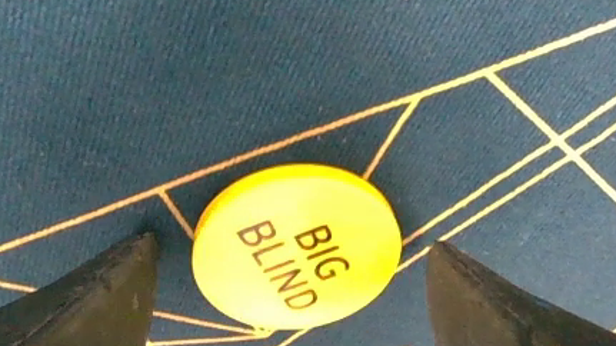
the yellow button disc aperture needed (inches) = 2.0
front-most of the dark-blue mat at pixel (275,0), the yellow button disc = dark-blue mat
